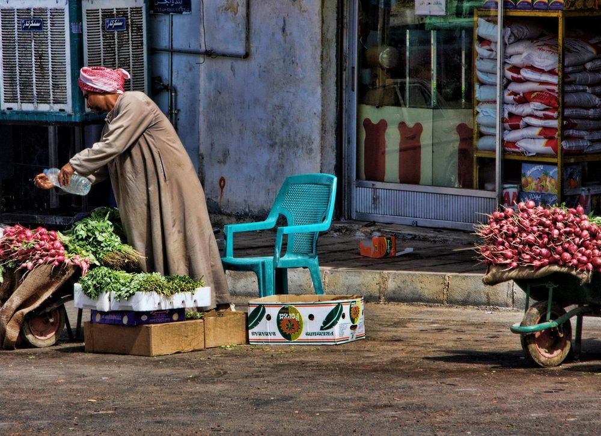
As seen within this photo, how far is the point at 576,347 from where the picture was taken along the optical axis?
14.4 metres

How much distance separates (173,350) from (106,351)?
46 centimetres

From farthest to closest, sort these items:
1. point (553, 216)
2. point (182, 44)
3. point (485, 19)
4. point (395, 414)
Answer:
point (182, 44), point (485, 19), point (553, 216), point (395, 414)

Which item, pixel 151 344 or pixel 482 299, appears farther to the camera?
pixel 482 299

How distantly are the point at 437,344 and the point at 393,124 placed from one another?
7909 millimetres

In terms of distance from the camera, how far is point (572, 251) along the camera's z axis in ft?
44.4

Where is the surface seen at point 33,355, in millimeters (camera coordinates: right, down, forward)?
(-1690, 871, 15297)

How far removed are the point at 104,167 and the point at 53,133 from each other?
410 inches

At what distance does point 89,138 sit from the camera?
2650 centimetres

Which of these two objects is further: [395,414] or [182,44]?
[182,44]

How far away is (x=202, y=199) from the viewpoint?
16.1 metres

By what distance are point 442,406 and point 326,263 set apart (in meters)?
8.11

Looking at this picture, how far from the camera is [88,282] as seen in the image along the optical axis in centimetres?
1508

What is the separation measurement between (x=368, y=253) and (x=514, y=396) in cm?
831

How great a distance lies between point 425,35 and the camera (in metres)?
22.6

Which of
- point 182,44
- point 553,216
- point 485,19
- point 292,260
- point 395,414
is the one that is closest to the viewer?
point 395,414

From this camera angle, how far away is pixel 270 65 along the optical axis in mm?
24109

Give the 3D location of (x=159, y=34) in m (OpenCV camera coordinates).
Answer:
(-1.50, -1.96, 25.73)

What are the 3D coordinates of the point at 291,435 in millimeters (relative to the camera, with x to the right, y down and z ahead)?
(-40, 999, 11062)

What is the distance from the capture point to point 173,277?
1540 centimetres

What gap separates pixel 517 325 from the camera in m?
13.8

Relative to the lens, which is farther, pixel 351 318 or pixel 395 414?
pixel 351 318

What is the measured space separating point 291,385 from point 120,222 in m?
3.57
